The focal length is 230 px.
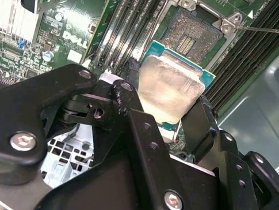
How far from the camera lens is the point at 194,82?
0.14m

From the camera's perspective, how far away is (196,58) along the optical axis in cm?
23.5

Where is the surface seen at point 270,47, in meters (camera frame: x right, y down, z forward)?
(0.132, -0.058, 0.222)

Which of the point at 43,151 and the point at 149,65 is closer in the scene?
the point at 43,151

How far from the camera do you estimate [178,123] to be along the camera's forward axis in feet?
0.53

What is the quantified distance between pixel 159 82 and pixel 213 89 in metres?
0.14

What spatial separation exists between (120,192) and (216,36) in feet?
0.65

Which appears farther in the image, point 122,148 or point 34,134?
point 122,148

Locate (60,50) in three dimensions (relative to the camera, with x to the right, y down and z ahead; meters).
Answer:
(-0.083, -0.057, 0.242)

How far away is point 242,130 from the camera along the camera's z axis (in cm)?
23.9

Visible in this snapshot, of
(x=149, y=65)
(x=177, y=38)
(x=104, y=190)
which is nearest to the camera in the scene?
(x=104, y=190)

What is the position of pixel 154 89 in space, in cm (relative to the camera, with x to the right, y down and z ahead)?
(0.9, -1.0, 14.2)

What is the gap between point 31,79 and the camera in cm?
8.6

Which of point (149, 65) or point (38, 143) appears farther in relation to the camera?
point (149, 65)

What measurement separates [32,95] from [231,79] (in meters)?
0.22

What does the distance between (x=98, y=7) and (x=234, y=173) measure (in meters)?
0.19

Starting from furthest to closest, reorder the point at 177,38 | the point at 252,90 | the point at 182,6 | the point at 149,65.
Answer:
the point at 252,90 > the point at 177,38 > the point at 182,6 > the point at 149,65

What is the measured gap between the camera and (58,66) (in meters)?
0.25

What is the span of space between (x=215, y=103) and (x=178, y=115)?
0.427 feet

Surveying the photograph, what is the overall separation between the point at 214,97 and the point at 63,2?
187mm

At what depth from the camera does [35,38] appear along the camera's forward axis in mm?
233

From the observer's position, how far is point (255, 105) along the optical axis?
0.24 m

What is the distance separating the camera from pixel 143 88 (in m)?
0.14
